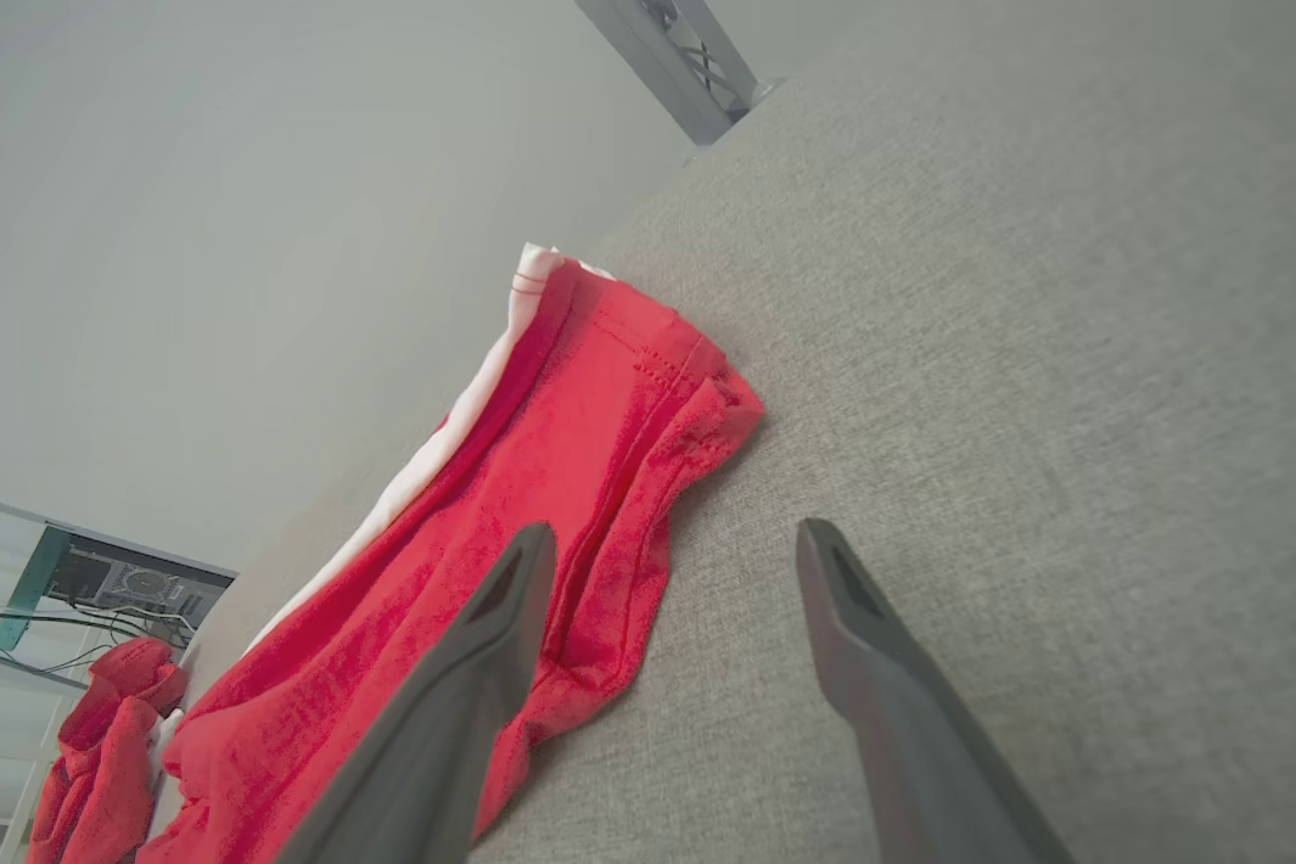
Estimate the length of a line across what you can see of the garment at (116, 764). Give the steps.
Real size ≈ 5.6 cm
Opposite edges: (61, 749), (148, 773)
Apparent size = √((148 - 61)² + (773 - 749)²) = 90 px
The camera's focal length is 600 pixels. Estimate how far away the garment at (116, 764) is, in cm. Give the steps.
Distance from the camera = focal length × real size / apparent size = 600 × 5.6 / 90 = 37.3 cm
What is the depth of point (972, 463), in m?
0.110
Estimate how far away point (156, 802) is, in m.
0.363
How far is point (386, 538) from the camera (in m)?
0.227
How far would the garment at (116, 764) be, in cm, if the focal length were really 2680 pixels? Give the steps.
Distance from the camera = focal length × real size / apparent size = 2680 × 5.6 / 90 = 166.8 cm
